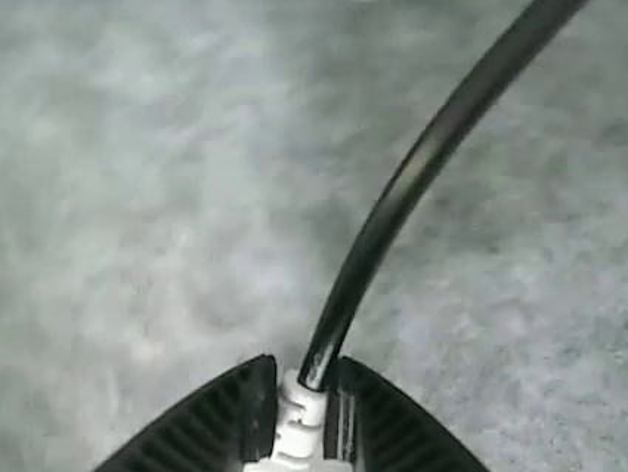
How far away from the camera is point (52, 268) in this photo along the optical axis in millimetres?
144

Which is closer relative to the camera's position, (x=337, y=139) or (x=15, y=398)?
(x=337, y=139)

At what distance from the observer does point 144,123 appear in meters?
0.130

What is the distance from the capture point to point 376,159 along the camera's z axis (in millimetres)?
130

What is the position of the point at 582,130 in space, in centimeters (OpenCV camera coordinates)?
(5.1, -2.0, 12.5)

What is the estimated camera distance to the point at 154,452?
3.82 inches

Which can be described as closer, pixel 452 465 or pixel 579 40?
pixel 452 465

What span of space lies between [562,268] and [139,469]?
0.091 metres

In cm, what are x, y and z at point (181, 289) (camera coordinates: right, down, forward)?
(-2.9, 1.1, 14.4)

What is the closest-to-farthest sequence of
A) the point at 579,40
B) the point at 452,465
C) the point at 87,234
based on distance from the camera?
the point at 452,465, the point at 579,40, the point at 87,234

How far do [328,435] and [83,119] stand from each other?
75 millimetres

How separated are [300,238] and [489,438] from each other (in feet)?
0.223

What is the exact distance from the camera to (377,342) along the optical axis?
0.481ft

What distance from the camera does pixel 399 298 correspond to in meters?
0.142

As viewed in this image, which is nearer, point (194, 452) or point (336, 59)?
point (194, 452)

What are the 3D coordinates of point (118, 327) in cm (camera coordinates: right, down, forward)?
(-4.3, 2.0, 14.9)

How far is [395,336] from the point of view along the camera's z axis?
0.146 m

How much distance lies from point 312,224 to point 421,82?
1.38 inches

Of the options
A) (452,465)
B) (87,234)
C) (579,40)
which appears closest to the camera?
(452,465)

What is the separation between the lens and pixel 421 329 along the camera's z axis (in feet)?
0.475

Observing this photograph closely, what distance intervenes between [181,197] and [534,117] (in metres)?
0.070

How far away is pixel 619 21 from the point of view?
0.117 meters

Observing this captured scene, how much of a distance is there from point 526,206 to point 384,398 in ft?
0.162
